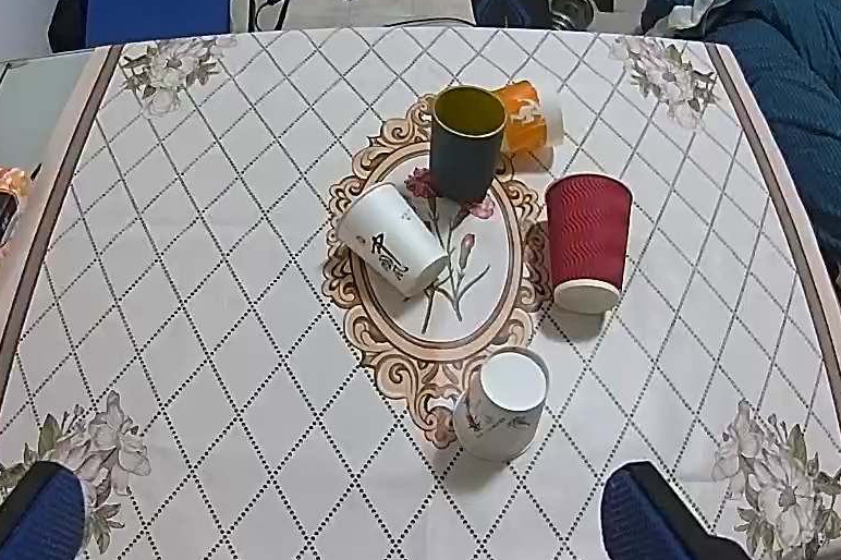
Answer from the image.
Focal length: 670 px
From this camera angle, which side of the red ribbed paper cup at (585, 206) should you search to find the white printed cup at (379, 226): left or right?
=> left
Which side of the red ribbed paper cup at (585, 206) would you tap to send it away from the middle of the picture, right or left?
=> left
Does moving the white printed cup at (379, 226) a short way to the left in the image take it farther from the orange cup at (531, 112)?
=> yes
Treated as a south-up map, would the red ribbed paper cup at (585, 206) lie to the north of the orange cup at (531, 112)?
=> yes
